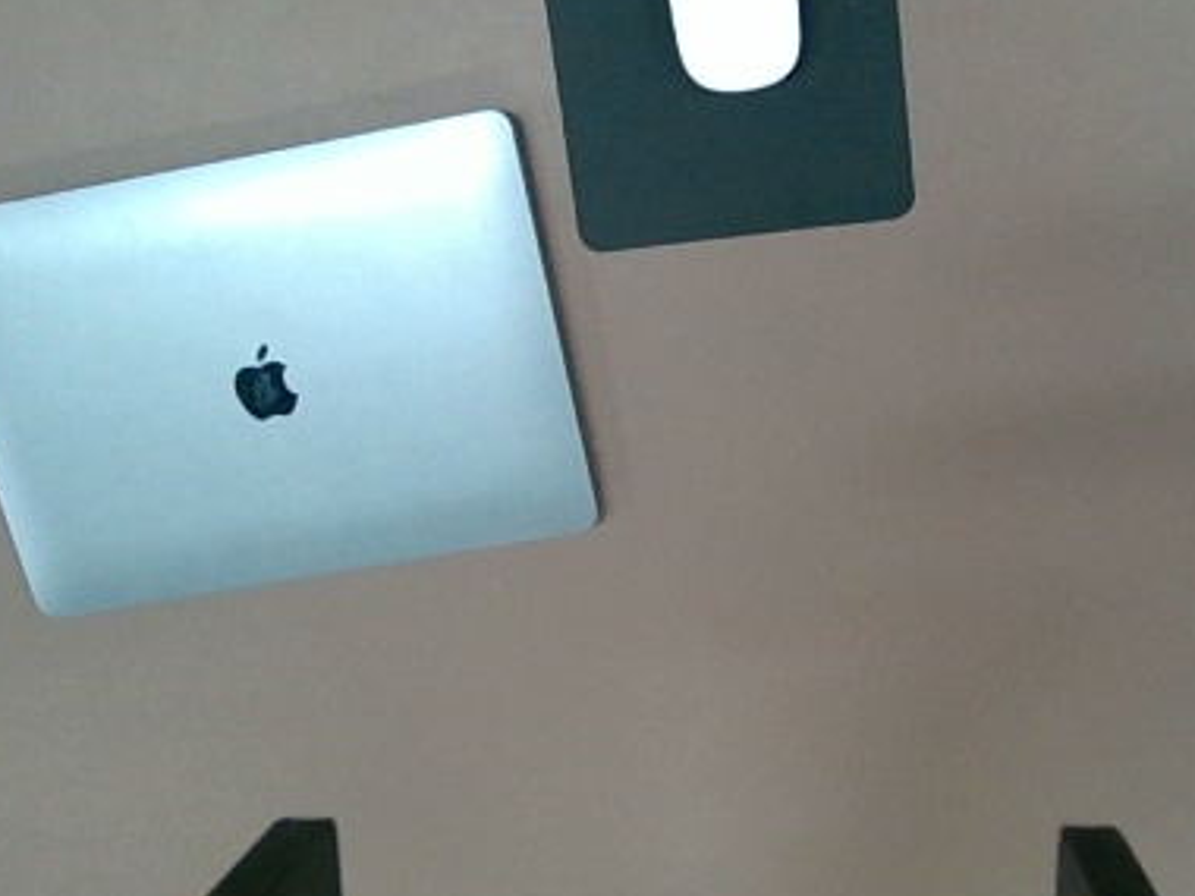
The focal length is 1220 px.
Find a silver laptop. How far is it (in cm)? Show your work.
Pixel: (278, 366)
Edge pixels: (214, 166), (293, 577)
Span in the image = √((293 - 214)² + (577 - 166)²) = 419 px
Physical span ≈ 21.1 cm
Depth = focal length · physical span / span in the image = 1220 · 21.1 / 419 = 61.4 cm
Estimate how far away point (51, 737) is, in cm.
66.4
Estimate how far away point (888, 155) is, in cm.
58.8
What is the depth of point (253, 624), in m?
0.65
